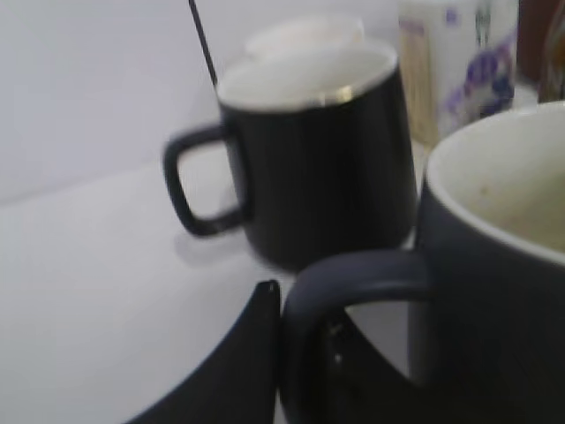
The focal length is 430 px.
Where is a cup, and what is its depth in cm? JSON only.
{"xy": [312, 130], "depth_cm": 16.4}
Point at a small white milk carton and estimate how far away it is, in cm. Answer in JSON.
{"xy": [457, 43], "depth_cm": 24.1}
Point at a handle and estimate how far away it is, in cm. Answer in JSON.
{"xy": [200, 227], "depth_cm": 20.4}
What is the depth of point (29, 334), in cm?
20.9
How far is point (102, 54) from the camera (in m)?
0.300
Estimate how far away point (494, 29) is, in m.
0.241
